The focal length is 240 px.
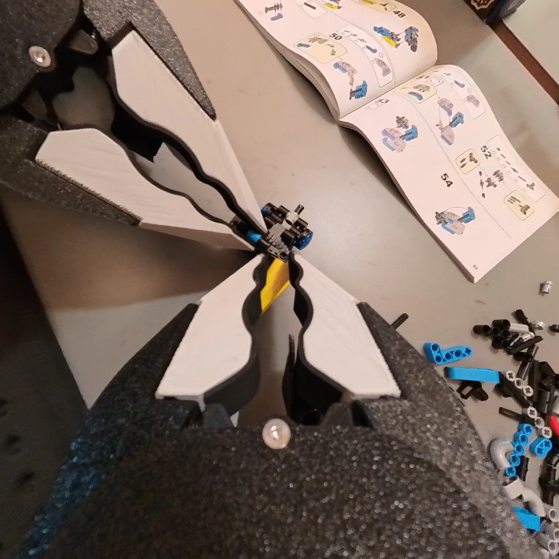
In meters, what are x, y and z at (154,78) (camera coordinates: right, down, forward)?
(-0.053, -0.084, 0.101)

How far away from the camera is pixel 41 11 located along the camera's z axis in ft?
0.264

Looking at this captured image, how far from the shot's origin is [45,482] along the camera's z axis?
0.129 metres

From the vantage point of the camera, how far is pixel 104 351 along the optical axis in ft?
0.536

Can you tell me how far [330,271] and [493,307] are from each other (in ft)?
0.452

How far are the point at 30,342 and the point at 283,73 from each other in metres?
0.292

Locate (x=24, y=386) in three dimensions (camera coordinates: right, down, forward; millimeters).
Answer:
(-148, 63, 139)

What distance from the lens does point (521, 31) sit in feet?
0.877

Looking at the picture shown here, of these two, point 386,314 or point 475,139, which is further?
point 475,139

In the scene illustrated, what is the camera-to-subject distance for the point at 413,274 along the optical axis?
196 mm

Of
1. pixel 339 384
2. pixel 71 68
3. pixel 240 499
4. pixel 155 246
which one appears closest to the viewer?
pixel 240 499

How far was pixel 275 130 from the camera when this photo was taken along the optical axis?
0.214 m

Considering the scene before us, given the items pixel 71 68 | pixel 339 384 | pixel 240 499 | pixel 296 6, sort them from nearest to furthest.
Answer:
1. pixel 240 499
2. pixel 339 384
3. pixel 71 68
4. pixel 296 6

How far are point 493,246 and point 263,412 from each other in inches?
9.14

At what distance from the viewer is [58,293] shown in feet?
0.552

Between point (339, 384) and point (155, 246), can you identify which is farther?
point (155, 246)

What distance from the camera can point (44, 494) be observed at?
0.127 m

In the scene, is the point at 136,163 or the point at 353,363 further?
the point at 136,163

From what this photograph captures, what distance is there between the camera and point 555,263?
21.0 cm

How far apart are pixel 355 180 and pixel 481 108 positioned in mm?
142

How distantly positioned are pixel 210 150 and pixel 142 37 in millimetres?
45

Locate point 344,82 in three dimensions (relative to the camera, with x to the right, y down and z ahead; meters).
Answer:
(0.056, -0.171, 0.208)

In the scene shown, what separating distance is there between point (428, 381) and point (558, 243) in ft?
0.865
